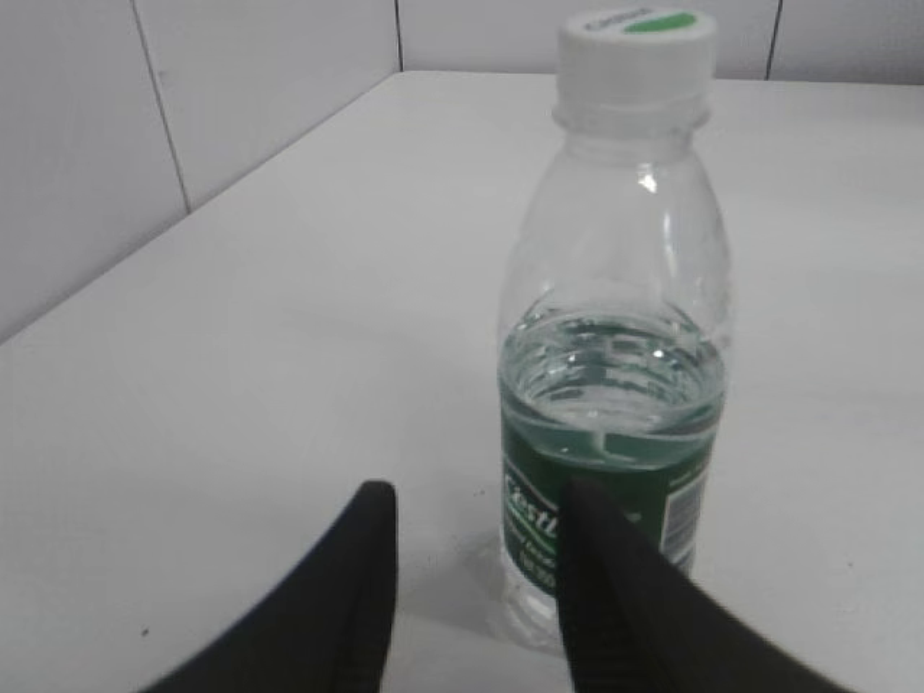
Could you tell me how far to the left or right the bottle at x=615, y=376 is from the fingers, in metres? 0.036 right
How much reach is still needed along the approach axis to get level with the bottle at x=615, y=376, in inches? 2.5
